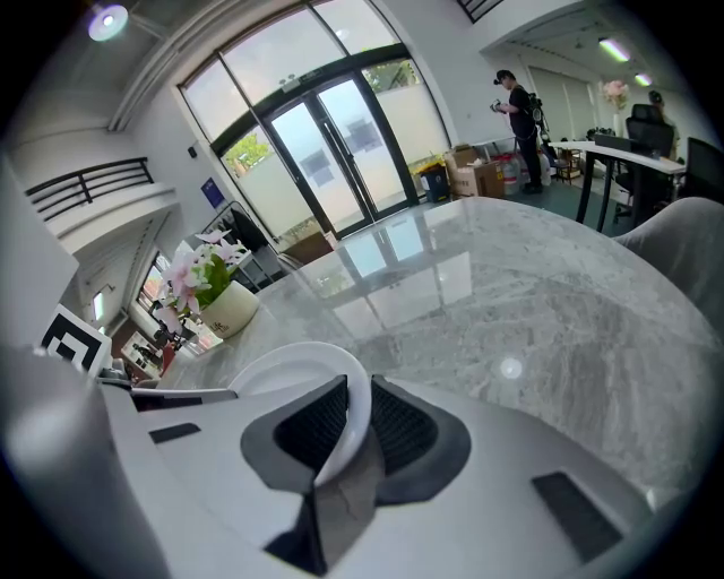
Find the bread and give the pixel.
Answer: Not in the image
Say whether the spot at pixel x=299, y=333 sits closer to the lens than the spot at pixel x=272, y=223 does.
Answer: Yes
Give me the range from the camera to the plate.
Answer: 0.4 feet
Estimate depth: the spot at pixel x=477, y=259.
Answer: 0.5 feet
